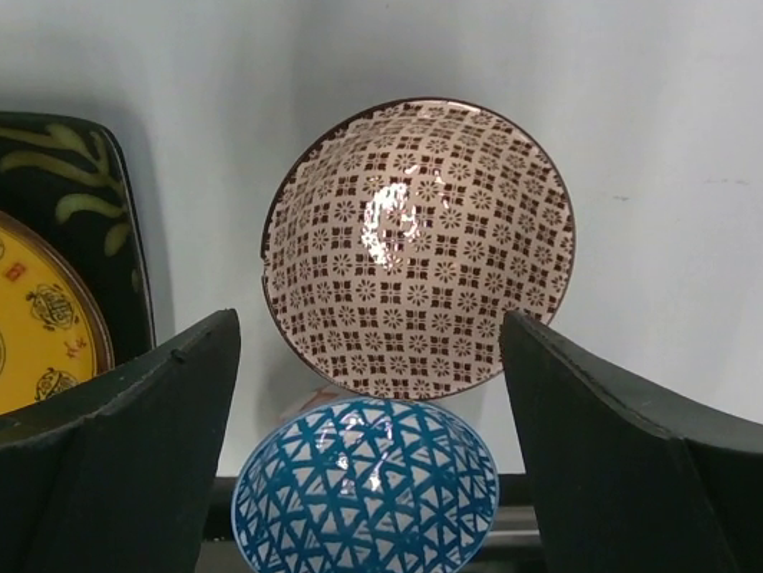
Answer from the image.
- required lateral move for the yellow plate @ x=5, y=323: Left.
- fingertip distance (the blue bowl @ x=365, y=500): 18.1cm.
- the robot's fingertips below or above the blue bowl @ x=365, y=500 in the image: Above.
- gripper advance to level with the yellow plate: 4.7cm.
